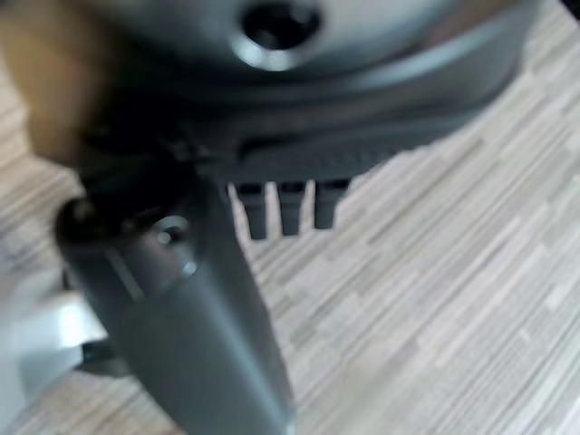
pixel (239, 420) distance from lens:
8 centimetres.
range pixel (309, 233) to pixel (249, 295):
54 centimetres.
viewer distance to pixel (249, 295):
7 centimetres.
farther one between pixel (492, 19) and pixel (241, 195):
Pixel (241, 195).
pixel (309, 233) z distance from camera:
61 centimetres.
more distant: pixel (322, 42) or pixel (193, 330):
Pixel (193, 330).
